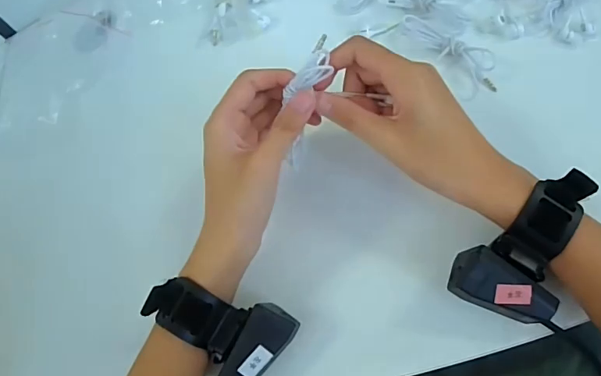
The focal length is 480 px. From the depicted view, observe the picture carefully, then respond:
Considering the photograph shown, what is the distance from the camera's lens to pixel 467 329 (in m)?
0.301

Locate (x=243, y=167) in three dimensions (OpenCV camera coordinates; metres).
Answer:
(-0.033, -0.012, 0.278)

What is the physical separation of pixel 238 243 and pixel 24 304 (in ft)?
0.935

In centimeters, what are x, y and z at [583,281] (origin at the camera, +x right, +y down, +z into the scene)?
(17.0, 5.7, 25.0)

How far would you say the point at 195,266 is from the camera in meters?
0.289

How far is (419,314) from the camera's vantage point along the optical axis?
12.25 inches

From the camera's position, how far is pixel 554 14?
1.150ft

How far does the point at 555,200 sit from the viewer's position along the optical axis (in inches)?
9.86

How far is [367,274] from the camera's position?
329 millimetres

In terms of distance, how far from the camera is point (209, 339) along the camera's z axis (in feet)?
0.949

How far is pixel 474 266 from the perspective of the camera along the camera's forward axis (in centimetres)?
26.4

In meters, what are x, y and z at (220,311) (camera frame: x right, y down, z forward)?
(-0.051, 0.077, 0.292)

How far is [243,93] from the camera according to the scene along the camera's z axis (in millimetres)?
301
